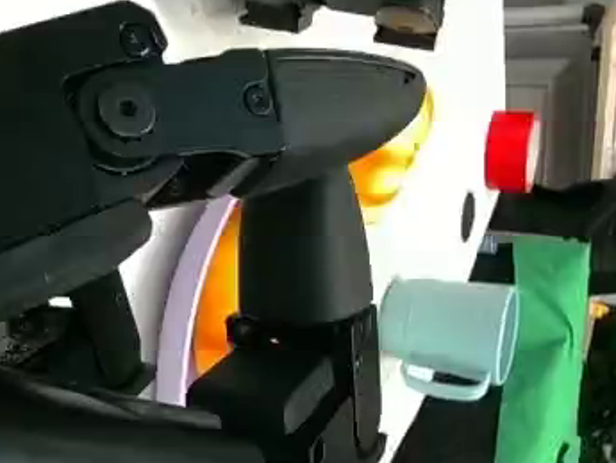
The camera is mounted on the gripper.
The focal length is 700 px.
point (609, 79) distance from lens:
1.91 meters
viewer distance to point (484, 179):
0.84 meters
point (602, 38) depth estimate:
1.92 meters
